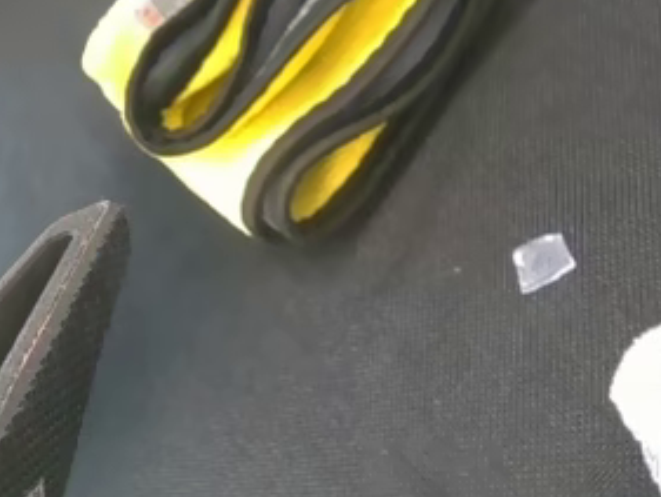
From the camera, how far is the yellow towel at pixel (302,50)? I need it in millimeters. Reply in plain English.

In camera coordinates, the yellow towel at pixel (302,50) has a depth of 241 mm.

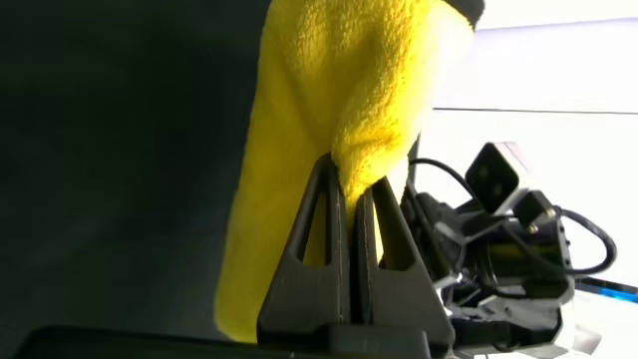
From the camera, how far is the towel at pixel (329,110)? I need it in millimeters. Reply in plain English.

In camera coordinates, the towel at pixel (329,110) has a depth of 117 mm.

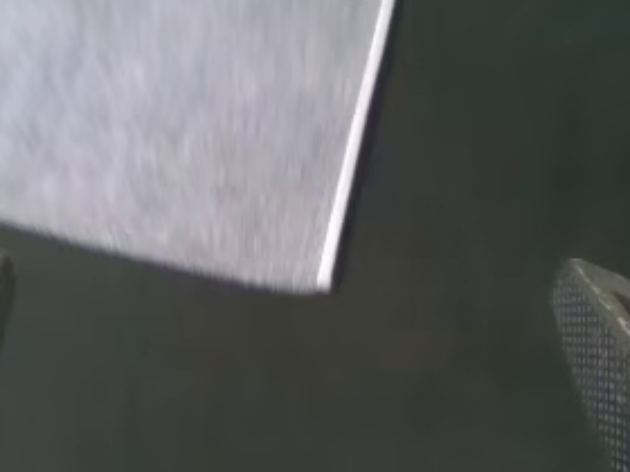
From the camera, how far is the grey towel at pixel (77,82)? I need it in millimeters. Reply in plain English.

In camera coordinates, the grey towel at pixel (77,82) has a depth of 362 mm.

